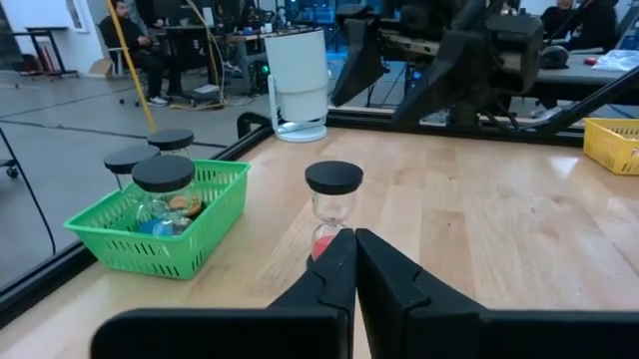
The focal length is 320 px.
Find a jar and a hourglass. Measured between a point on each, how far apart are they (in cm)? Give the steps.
Jar: pixel (174, 140), depth: about 32.4 cm
Hourglass: pixel (333, 176), depth: about 24.8 cm
Gap in the image plane: about 16.2 cm
Depth gap = 32.4 - 24.8 = 7.6 cm
Distance = sqrt(gap in the image plane^2 + depth gap^2) = sqrt(16.2^2 + 7.6^2) = 17.9 cm
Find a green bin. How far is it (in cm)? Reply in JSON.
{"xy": [136, 252], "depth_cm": 27.0}
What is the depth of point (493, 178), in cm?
46.2
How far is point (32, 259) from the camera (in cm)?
153.1
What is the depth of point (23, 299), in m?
0.26
